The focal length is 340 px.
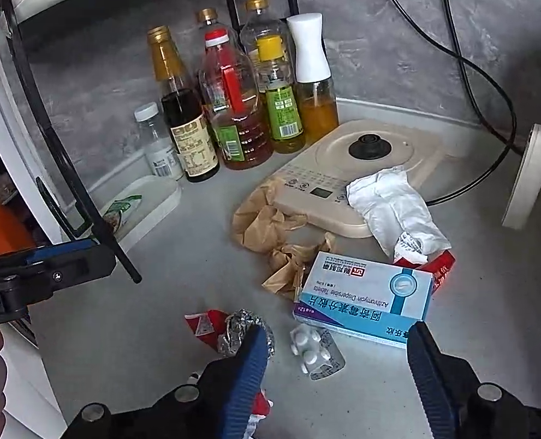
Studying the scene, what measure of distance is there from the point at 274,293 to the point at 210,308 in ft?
0.218

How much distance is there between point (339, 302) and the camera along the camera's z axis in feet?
0.854

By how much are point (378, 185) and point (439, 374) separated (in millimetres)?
274

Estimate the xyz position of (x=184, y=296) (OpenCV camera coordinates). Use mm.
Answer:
(-94, 80, 346)

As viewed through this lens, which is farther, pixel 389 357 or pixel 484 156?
pixel 484 156

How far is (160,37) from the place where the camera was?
1.311 ft

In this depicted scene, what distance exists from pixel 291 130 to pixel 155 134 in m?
0.217

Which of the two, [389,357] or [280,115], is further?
[280,115]

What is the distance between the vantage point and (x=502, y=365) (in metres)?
0.194

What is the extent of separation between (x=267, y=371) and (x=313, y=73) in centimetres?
39.5

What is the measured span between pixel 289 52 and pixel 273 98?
0.075m

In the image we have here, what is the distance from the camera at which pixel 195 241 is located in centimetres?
41.1

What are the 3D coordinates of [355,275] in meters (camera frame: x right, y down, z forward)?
(0.070, 0.046, 0.271)

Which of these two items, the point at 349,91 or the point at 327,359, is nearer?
the point at 327,359

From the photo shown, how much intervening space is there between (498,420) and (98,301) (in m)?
0.426

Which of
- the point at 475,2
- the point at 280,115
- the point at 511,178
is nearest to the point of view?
the point at 475,2

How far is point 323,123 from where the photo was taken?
49.8 centimetres

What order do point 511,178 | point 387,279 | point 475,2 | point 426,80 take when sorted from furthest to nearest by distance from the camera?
point 426,80, point 511,178, point 475,2, point 387,279

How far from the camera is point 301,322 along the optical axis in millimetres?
279

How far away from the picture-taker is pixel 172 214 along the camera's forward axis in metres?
0.475

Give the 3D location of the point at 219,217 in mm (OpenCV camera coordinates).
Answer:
(-67, -3, 438)

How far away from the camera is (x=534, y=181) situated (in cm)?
22.2

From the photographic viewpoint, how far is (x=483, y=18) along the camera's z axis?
0.286 meters
